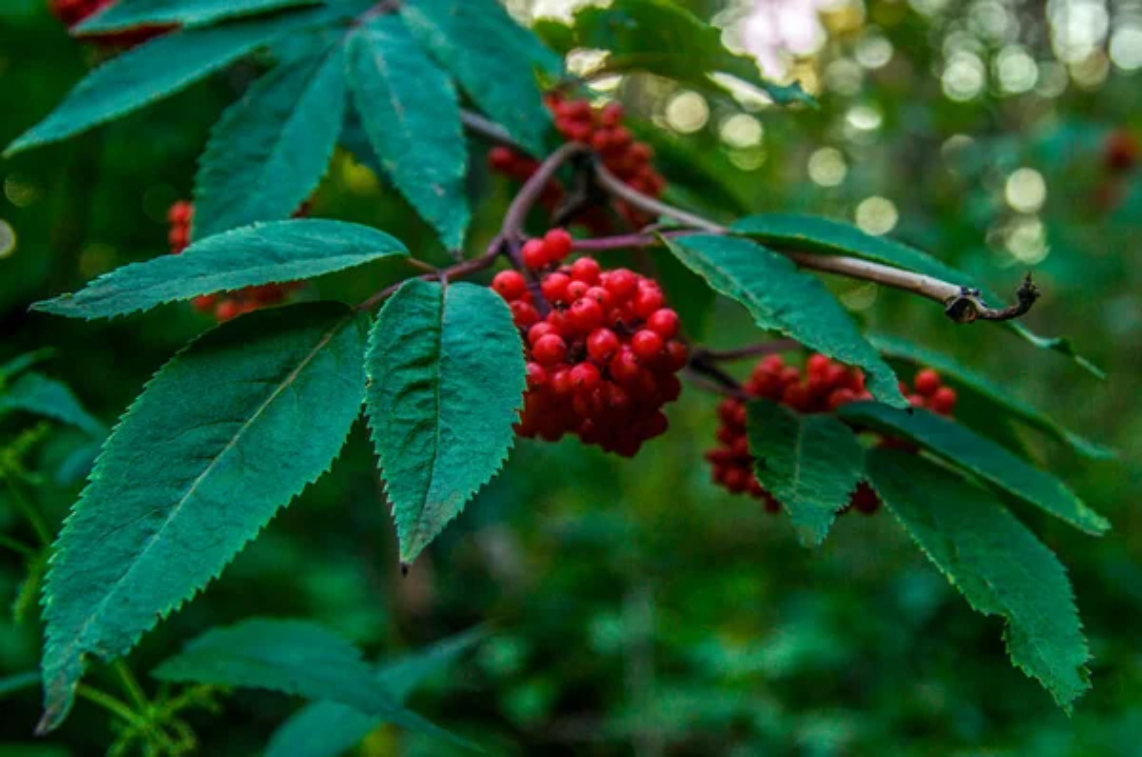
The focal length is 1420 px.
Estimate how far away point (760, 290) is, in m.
0.270
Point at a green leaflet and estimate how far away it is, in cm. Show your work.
Position in the image: (196, 478)
Opposite edges: (40, 729), (341, 307)
Span in the image = sqrt((341 - 40)^2 + (729 - 307)^2) = 518 px
Physical span ≈ 8.5 cm
Distance = focal length * physical span / span in the image = 1420 * 8.5 / 518 = 23.3 cm
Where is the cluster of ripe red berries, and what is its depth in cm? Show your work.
Position in the image: (806, 400)
Opposite edges: (707, 453), (939, 375)
Span in the image = sqrt((939 - 707)^2 + (453 - 375)^2) = 245 px
Physical span ≈ 5.4 cm
Distance = focal length * physical span / span in the image = 1420 * 5.4 / 245 = 31.3 cm
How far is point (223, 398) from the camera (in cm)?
24.2
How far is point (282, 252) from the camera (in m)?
0.258
